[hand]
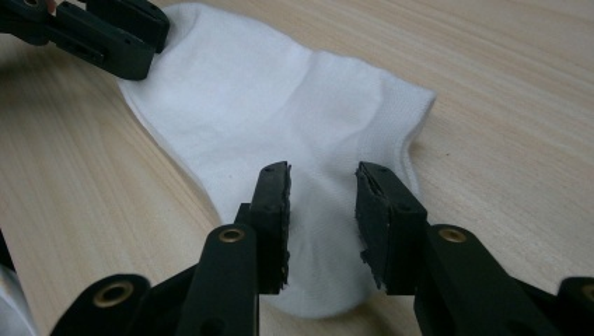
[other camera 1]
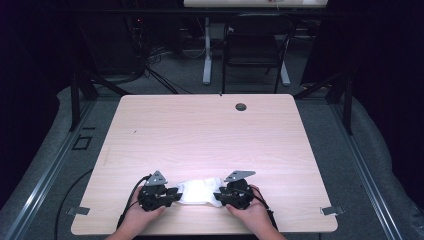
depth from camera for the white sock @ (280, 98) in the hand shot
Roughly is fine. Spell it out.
One hundred thirty-three millimetres
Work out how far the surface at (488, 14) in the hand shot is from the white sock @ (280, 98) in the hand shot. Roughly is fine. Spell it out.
One hundred seven millimetres
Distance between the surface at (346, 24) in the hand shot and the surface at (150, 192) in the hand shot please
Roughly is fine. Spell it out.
One hundred thirty millimetres
